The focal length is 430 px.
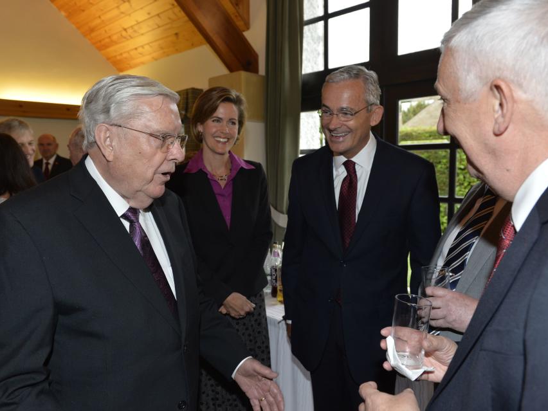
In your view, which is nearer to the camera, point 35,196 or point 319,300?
point 35,196

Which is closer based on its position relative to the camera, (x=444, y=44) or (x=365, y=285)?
(x=444, y=44)

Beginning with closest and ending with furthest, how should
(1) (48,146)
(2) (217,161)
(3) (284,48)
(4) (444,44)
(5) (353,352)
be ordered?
1. (4) (444,44)
2. (5) (353,352)
3. (2) (217,161)
4. (3) (284,48)
5. (1) (48,146)

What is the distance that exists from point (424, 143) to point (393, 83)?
574mm

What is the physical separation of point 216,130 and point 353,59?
214 centimetres

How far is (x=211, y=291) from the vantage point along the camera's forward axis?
228cm

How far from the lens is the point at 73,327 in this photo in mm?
1100

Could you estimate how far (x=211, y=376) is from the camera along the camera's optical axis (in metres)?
2.33

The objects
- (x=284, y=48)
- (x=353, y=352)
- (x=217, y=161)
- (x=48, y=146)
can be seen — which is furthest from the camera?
(x=48, y=146)

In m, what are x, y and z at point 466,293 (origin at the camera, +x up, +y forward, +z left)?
(-0.27, 1.34, -0.60)

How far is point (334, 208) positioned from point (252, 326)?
2.85 ft

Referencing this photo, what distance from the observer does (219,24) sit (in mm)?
4662

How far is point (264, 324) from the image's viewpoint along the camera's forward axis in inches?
95.2

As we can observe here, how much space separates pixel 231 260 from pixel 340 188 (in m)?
0.75

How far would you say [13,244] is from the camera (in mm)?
1032

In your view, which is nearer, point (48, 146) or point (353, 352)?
point (353, 352)

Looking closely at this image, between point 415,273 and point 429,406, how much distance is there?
1116 mm

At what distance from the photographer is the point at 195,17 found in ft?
14.9

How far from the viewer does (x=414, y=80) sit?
11.3 ft

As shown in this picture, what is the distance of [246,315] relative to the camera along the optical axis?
2.37 m

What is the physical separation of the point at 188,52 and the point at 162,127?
5.48 m

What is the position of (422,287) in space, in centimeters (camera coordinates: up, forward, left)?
(-25, 128, -44)

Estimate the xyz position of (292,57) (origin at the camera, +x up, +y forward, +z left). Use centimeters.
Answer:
(148, 425, -18)
